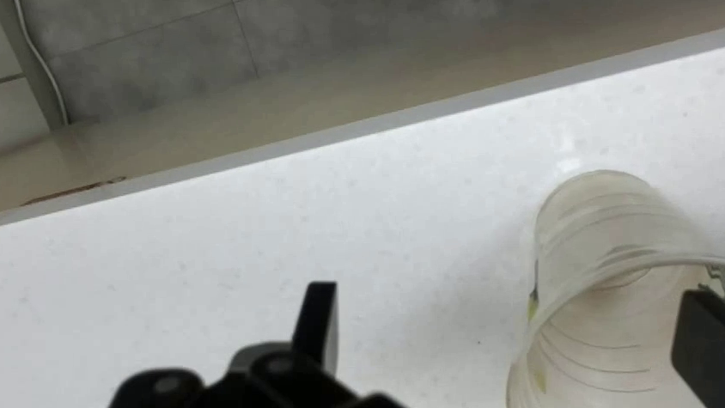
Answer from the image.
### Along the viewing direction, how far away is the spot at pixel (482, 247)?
32.4 cm

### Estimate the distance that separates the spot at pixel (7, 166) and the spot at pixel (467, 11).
76.1 cm

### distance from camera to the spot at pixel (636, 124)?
28.8 cm

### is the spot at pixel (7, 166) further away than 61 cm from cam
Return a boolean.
True

